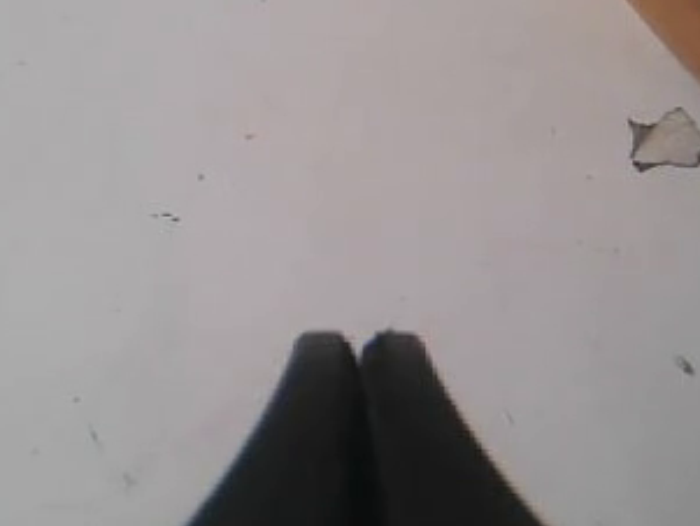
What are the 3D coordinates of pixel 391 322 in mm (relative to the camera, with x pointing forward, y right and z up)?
(284, 10, -14)

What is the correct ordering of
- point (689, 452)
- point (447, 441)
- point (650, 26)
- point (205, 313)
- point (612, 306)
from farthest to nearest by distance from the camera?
1. point (650, 26)
2. point (205, 313)
3. point (612, 306)
4. point (689, 452)
5. point (447, 441)

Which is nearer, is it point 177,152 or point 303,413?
point 303,413

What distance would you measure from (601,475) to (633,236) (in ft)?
0.212

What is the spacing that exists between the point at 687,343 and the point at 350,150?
110mm

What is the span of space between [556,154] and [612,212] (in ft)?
0.083

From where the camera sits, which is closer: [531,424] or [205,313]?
[531,424]

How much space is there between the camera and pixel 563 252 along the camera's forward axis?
0.938ft

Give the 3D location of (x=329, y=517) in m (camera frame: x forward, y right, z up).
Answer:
(0.085, -0.002, -0.018)

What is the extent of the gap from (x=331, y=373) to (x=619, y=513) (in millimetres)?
152

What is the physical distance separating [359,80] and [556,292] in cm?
10.0

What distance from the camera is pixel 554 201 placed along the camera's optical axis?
0.297 m

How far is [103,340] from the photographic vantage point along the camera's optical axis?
300mm

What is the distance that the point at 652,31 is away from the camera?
1.075ft

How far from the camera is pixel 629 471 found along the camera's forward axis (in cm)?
24.7

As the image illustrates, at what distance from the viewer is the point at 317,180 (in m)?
0.320

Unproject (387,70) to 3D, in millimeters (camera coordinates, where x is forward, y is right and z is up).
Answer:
(343, 11, 58)

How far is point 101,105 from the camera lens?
362mm

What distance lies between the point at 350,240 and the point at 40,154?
11.1cm

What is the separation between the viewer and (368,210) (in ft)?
1.013

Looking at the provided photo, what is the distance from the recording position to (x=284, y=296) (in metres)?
0.296

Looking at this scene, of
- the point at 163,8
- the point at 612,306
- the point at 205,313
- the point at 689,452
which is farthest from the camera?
the point at 163,8

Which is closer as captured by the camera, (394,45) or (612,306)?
(612,306)
